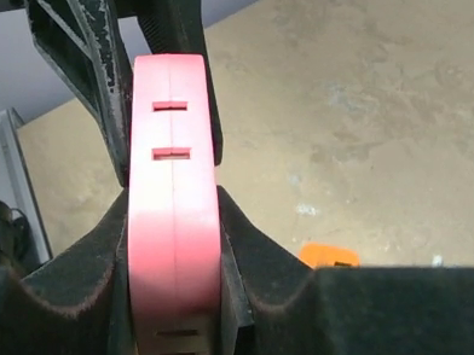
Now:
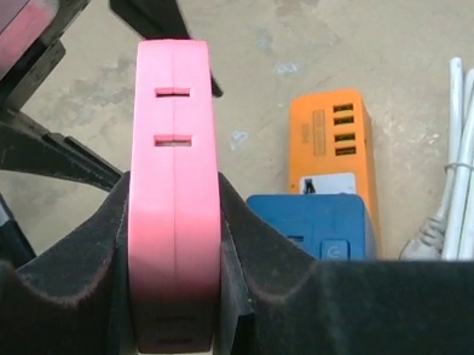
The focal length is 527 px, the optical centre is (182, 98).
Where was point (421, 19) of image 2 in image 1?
[423, 206]
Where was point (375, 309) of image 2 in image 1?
on the gripper
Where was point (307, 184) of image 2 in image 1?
hidden
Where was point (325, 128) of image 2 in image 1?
hidden
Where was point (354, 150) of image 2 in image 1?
hidden
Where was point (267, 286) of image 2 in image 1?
on the gripper
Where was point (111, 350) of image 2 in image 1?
on the gripper
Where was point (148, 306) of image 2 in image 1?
on the gripper
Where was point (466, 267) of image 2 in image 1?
on the gripper
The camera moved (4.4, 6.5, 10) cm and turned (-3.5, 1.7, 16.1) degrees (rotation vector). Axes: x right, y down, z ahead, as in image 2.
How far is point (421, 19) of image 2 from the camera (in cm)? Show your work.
In image 1: (423, 206)
Lens distortion: small
Corrected for the turn = (423, 206) rotated by (3.5, -1.7, -16.1) degrees = (419, 105)
Disparity in y = 105 − 19 = 86 px
Pixels from centre = 105 − 98 = 7 px
Depth = (focal length × move down − pixels from centre × move ahead) ÷ disparity = (527 × 6.5 − 7 × 10) ÷ 86 = (3425.5 − 70) ÷ 86 = 3355.5 ÷ 86 = 39.0 cm
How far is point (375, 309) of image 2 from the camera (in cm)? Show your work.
In image 1: it moves with the camera, so can't triangulate
Estimated depth ≈ 3.4 cm
